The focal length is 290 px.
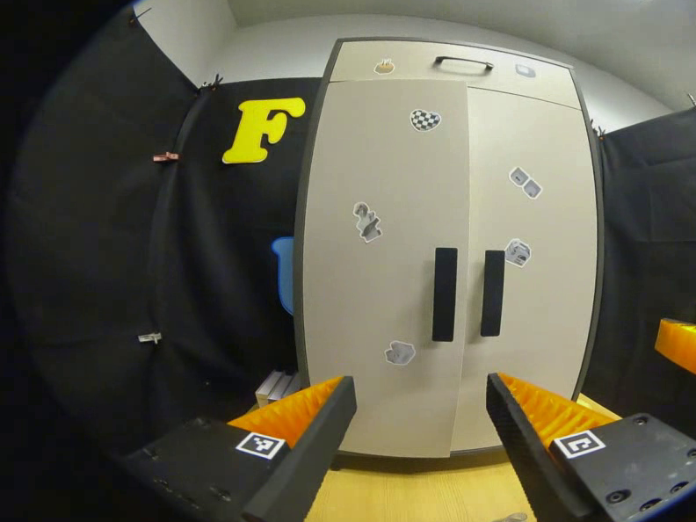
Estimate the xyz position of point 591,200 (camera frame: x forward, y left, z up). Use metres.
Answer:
(0.329, -0.401, 0.114)

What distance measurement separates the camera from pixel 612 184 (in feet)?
2.661

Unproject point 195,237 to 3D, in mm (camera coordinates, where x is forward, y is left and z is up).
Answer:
(926, 571, 85)

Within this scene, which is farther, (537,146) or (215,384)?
(215,384)

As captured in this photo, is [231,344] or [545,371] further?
[231,344]

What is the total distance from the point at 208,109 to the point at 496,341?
4.397 feet

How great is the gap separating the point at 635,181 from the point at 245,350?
1836 millimetres

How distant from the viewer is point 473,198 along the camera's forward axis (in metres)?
0.358

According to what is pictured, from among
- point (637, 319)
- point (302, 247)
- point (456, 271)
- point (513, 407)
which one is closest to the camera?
point (513, 407)

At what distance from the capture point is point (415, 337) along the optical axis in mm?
363

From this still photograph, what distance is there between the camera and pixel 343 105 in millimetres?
415

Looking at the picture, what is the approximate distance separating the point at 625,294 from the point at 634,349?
309 millimetres

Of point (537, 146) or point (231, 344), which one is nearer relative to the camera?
point (537, 146)

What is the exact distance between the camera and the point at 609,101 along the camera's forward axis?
0.876 m

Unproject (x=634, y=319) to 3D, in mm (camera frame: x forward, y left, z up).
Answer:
(685, -1159, -317)

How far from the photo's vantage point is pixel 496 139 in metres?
0.351

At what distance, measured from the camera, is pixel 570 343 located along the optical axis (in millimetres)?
346

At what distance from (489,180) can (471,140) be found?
0.078 meters

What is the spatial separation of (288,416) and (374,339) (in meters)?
0.295

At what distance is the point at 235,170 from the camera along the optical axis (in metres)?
0.948

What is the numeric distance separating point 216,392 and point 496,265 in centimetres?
115.8

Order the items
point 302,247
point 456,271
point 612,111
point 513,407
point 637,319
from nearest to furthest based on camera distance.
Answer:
point 513,407
point 456,271
point 302,247
point 637,319
point 612,111

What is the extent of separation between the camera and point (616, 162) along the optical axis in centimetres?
78.4
